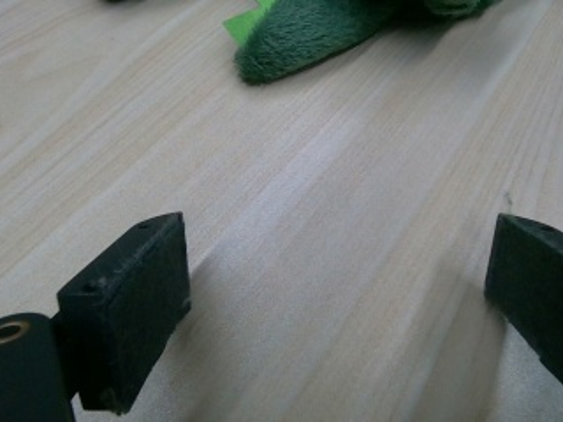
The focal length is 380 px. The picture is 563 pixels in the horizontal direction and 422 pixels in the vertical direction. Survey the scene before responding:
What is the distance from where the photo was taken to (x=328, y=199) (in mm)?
116

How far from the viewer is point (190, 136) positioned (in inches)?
5.13

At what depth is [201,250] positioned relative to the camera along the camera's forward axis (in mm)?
110

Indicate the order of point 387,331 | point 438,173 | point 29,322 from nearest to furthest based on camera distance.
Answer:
point 29,322
point 387,331
point 438,173

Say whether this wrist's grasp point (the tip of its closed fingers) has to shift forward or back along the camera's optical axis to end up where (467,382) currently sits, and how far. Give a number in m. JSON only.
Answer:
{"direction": "back", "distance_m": 0.023}

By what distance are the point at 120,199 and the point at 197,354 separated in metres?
0.05

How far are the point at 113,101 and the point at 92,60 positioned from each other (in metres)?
0.03

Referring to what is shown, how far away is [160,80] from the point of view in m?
0.14

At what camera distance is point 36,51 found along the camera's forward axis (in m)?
0.15

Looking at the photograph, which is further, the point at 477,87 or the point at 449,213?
the point at 477,87

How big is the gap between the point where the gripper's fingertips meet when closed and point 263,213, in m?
0.02

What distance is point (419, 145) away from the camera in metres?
0.12

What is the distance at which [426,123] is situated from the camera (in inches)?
5.04

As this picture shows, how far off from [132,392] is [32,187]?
0.09 meters

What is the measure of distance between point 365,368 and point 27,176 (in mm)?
117

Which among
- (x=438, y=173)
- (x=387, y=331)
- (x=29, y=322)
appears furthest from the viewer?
(x=438, y=173)

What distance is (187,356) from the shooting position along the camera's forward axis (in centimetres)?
9.7

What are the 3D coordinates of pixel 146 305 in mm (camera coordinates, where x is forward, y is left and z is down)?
(71, 25, 17)

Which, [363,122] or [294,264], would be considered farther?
[363,122]

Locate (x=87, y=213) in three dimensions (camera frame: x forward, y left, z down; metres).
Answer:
(0.118, 0.058, 0.001)

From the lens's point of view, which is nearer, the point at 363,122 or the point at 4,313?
the point at 4,313

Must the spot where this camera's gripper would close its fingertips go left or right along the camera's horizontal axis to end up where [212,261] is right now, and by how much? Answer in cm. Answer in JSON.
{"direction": "left", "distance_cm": 3.6}

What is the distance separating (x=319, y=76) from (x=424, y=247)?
2.91 inches

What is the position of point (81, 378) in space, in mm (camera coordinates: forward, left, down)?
(63, 32, 27)

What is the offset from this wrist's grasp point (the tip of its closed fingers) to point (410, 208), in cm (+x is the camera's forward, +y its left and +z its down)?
(0.0, -2.3, -0.8)

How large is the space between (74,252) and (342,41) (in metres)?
0.11

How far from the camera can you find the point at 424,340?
3.75 inches
